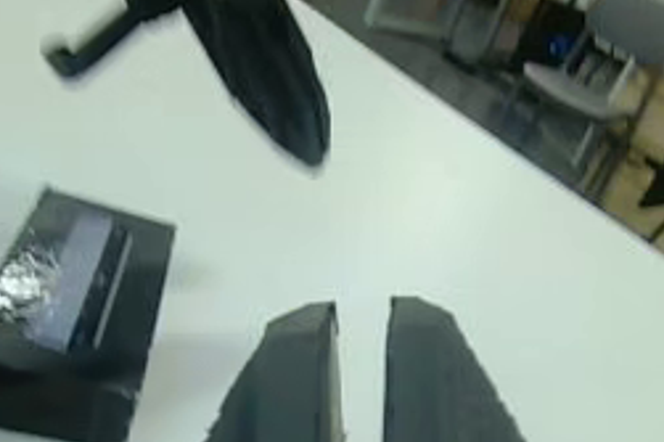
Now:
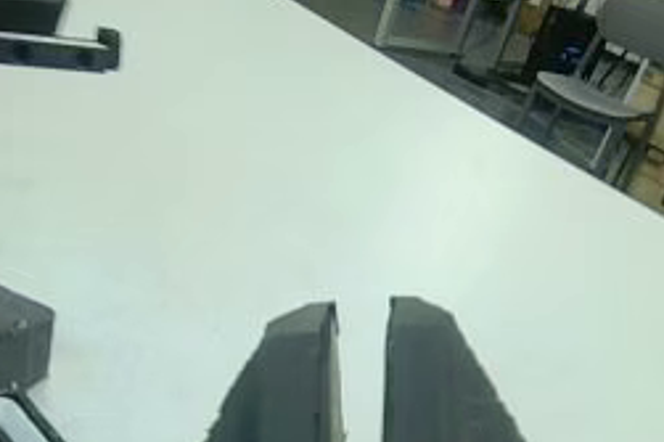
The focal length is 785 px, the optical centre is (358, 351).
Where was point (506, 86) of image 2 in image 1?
[494, 74]
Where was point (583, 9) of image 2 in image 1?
[574, 3]
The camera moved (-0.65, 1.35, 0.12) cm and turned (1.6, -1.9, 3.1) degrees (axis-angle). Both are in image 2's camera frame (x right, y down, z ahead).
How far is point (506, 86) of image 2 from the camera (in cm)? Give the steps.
In image 1: (494, 74)
Lens distortion: small
With the camera's turn undone = (494, 74) rotated by (-1.6, 1.9, -3.1) degrees = (505, 89)
Disparity in y = 89 − 86 = 3 px, too small to triangulate
Depth ≈ 341.6 cm
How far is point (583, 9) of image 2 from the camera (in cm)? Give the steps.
In image 1: (574, 3)
Lens distortion: small
With the camera's turn undone = (574, 3) rotated by (-1.6, 1.9, -3.1) degrees = (581, 14)
Disparity in y = 14 − 9 = 5 px, too small to triangulate
Depth ≈ 319.1 cm
